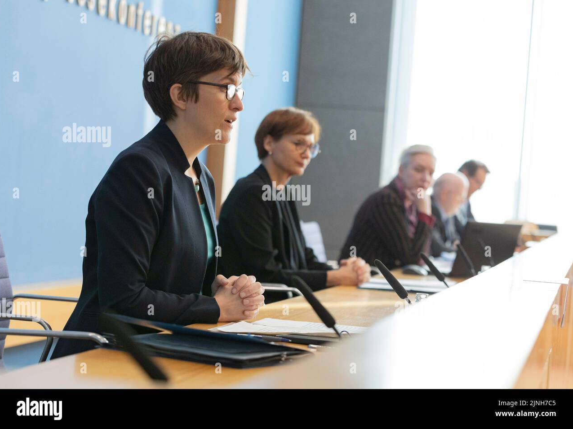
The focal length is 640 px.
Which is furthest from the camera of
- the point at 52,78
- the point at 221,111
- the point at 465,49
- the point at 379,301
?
the point at 465,49

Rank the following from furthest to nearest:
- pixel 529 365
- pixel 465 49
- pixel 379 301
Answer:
1. pixel 465 49
2. pixel 379 301
3. pixel 529 365

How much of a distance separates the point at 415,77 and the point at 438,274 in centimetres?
510

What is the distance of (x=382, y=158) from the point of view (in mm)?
6735

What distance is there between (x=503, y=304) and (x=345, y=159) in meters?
5.75

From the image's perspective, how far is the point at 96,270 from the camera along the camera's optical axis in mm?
1598

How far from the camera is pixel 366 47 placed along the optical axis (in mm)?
6778

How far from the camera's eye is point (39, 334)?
1397 mm

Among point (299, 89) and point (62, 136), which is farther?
point (299, 89)

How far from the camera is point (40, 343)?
3128mm

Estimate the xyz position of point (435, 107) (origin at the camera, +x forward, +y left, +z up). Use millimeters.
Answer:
(6821, -1580, 1143)

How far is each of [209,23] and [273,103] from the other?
168cm

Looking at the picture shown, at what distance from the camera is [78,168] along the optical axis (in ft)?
11.1

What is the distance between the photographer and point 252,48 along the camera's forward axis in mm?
5613

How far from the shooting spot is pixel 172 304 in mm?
1558

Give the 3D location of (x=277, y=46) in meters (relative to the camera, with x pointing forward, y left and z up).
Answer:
(6.26, 0.09, 1.64)

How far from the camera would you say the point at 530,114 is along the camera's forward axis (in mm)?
6794

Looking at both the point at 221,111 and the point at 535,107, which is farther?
the point at 535,107

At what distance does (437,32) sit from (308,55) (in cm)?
139

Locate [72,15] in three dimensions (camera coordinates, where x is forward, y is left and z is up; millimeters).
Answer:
(3216, 1074, 998)

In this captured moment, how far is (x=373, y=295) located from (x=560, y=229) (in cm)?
501

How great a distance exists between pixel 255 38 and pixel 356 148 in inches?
68.0

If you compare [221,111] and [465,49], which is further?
[465,49]
